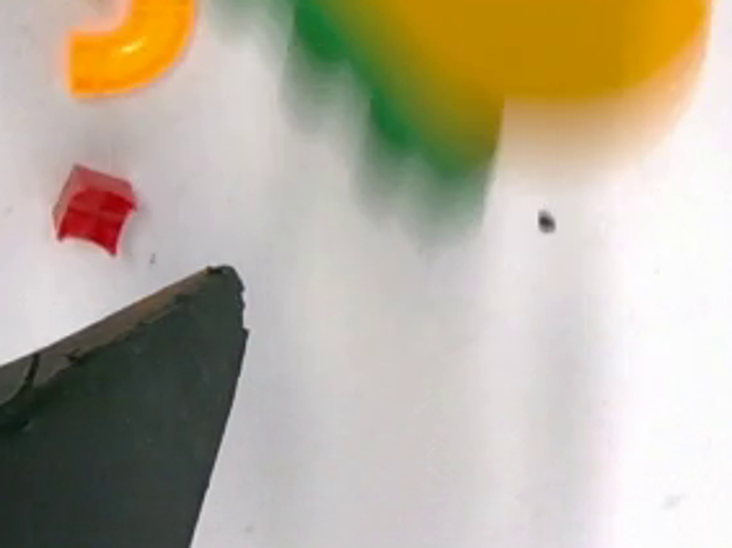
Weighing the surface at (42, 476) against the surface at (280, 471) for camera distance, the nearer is the surface at (42, 476).
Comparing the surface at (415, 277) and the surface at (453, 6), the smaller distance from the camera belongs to the surface at (453, 6).
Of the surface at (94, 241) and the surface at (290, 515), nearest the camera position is the surface at (94, 241).
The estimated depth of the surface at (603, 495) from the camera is 425 millimeters.
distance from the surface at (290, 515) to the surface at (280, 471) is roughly 19 millimeters
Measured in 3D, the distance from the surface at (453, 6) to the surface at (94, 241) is 204 millimeters.
